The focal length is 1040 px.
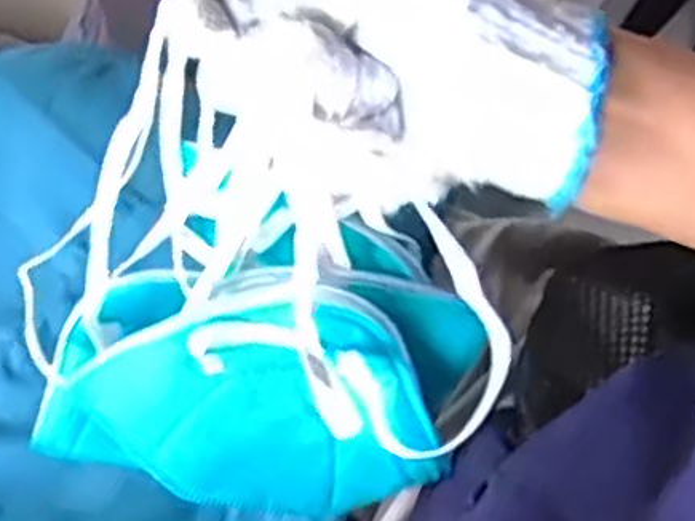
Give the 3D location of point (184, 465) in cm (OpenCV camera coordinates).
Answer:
(-6.3, 8.0, 40.0)

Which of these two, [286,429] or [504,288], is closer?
[286,429]

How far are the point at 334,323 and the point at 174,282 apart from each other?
0.229 feet

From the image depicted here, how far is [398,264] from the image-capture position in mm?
389

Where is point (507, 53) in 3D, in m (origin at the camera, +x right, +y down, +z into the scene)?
(0.052, -0.067, 0.344)

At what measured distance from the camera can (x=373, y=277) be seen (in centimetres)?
38.6

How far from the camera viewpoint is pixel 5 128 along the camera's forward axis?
1.710 feet

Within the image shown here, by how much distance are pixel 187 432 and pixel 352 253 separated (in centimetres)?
9.2

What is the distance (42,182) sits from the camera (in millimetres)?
518

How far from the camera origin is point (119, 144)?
15.14 inches

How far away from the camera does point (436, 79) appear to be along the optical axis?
35.4 cm

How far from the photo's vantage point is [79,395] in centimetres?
38.8

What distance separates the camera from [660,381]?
0.349 metres

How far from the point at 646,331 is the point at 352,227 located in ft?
0.397

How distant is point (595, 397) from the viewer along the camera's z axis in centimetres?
35.1

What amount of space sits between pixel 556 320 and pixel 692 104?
0.330ft

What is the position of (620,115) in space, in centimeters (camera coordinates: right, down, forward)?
(9.3, -4.9, 35.7)

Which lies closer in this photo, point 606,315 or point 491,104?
point 491,104

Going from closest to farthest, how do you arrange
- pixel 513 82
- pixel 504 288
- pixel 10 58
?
pixel 513 82, pixel 504 288, pixel 10 58

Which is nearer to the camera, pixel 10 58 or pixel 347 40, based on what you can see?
pixel 347 40

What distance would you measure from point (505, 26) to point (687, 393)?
0.445 feet

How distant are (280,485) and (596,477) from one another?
0.128 metres

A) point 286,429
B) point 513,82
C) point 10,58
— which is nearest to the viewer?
point 513,82
